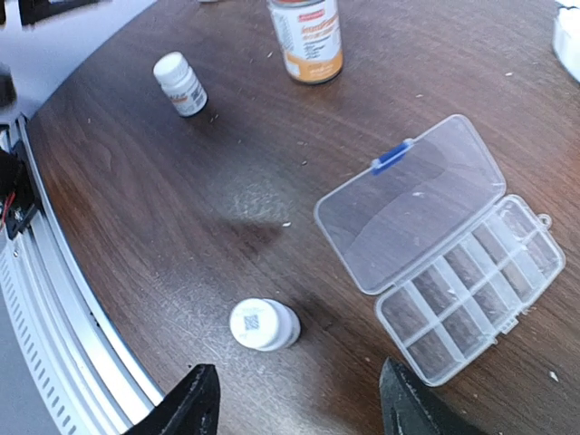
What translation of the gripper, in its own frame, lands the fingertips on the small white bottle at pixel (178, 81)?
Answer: Left: 10.6 cm / up: 9.9 cm / forward: 20.7 cm
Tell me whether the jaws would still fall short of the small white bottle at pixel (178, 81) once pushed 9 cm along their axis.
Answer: Yes
